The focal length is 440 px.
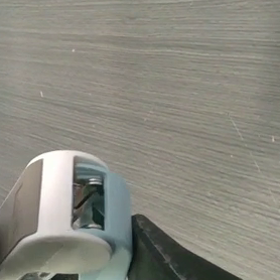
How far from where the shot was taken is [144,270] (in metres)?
0.115

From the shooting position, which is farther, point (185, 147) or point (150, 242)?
point (185, 147)

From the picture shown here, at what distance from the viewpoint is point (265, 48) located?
11.79 inches

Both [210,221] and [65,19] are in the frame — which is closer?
[210,221]

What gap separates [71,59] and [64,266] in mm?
316

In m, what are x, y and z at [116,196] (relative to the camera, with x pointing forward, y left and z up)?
(0.133, 0.008, -0.017)

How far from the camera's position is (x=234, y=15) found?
1.013 ft

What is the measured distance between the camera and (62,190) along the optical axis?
4.93 inches

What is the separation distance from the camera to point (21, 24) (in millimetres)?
461

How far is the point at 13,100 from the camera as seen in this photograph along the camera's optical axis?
19.45 inches

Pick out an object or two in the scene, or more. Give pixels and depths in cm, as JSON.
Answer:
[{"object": "stapler", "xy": [60, 211], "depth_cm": 12.2}]

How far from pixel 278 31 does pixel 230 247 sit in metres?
0.156

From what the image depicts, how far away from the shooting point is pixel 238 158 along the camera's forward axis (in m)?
0.324

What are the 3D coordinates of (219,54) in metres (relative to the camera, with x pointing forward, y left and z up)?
(0.320, -0.053, 0.059)

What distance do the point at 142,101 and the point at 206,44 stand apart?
7.3 cm

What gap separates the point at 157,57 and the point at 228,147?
0.293 feet

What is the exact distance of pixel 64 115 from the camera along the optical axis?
1.445ft

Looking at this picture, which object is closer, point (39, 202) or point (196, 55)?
point (39, 202)
